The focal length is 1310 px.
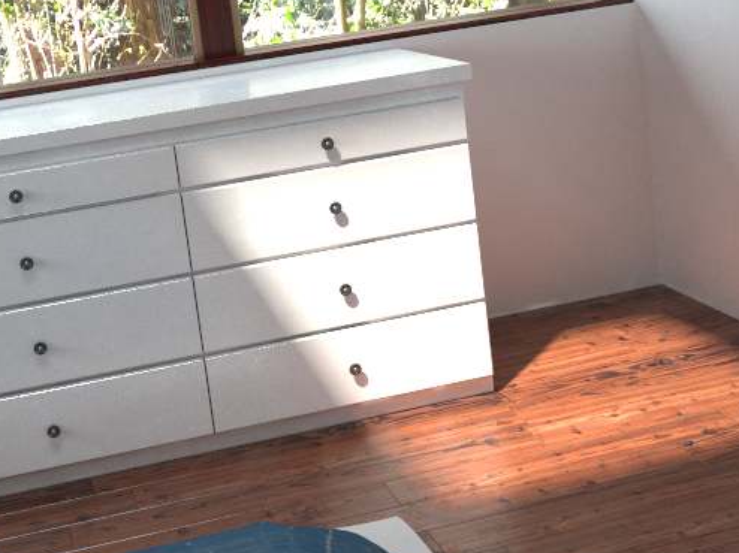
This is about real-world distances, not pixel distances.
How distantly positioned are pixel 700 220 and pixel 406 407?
1.13 metres

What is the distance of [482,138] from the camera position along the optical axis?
3.99 metres

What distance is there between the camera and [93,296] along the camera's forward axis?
3.14m

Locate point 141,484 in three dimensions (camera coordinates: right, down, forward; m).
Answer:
(-0.56, 0.50, 3.21)

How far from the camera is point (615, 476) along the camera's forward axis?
3.02 metres

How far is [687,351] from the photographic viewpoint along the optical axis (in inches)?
146

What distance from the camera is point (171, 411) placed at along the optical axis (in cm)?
327

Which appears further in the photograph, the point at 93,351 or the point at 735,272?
the point at 735,272

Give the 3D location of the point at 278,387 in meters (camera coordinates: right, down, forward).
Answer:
(-0.23, 0.28, 3.34)

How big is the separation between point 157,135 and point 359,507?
98 centimetres

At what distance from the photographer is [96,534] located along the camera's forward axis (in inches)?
117

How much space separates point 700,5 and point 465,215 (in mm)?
975

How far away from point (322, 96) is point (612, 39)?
1248mm

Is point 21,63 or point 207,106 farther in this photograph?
point 21,63

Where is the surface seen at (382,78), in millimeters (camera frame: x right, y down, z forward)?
(32, -493, 3232)

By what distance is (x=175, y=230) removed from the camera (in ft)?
10.4

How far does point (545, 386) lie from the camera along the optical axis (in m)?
3.56

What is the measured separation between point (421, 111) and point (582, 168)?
0.99m

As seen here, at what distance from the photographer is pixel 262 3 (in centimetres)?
381

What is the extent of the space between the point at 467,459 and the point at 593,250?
1.24 meters

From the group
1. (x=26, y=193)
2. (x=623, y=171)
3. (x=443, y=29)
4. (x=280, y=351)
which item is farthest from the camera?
(x=623, y=171)

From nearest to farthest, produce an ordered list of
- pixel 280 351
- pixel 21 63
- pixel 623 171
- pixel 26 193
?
pixel 26 193 → pixel 280 351 → pixel 21 63 → pixel 623 171

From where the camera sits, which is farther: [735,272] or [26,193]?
[735,272]
